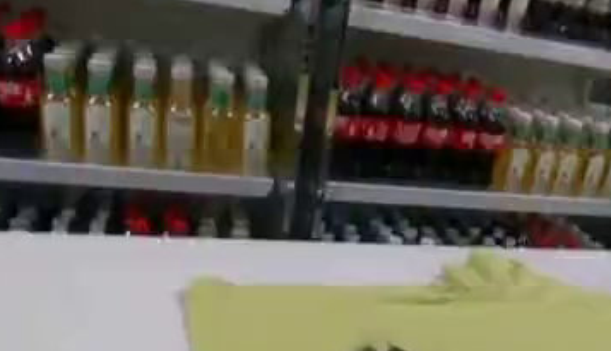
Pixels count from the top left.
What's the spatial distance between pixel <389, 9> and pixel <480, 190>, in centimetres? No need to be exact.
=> 46 centimetres.
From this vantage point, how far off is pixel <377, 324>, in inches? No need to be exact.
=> 20 inches.
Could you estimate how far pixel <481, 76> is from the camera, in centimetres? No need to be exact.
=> 158 centimetres.
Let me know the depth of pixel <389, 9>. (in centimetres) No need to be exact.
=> 119 centimetres.
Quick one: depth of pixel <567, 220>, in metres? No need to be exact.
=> 1.60 metres.
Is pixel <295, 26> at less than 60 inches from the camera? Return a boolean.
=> True
